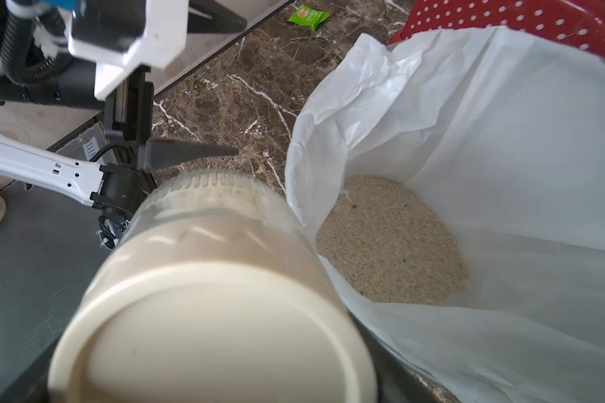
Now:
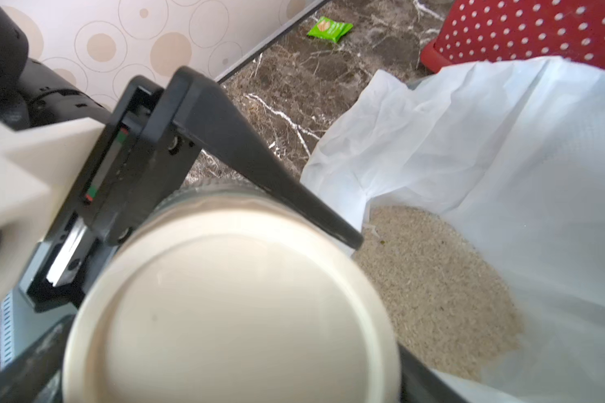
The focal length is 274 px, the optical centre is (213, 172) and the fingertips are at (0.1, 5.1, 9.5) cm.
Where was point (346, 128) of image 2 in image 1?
[331, 85]
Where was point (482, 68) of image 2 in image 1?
[446, 34]
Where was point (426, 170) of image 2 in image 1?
[397, 127]
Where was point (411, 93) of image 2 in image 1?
[389, 53]
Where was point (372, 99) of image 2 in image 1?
[355, 58]
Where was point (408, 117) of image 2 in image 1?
[386, 74]
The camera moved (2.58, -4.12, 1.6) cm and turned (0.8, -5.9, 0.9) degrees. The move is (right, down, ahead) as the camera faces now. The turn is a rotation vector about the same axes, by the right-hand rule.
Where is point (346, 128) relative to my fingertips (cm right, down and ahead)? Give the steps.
In image 1: (331, 85)
Lens distortion: small, but non-square pixels can throw off triangulation
Depth ≈ 22.0 cm
Right of the camera ≈ 10.6 cm
Down from the camera ≈ -3.3 cm
Offset = (right, down, depth) - fingertips = (10.6, -3.3, 22.0) - (0.1, 5.1, 9.5) = (10.5, -8.4, 12.5) cm
Between the fingers? no
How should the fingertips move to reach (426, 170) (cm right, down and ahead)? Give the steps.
In image 1: (397, 127)
Lens distortion: small, but non-square pixels can throw off triangulation
Depth ≈ 25.1 cm
Right of the camera = (x - centre x) · depth / focal length = (426 - 213) · 25.1 / 274 = 19.5 cm
Down from the camera = (y - centre y) · depth / focal length = (170 - 172) · 25.1 / 274 = -0.2 cm
Offset = (right, down, depth) - fingertips = (19.5, -0.2, 25.1) - (0.1, 5.1, 9.5) = (19.4, -5.3, 15.6) cm
Between the fingers? no
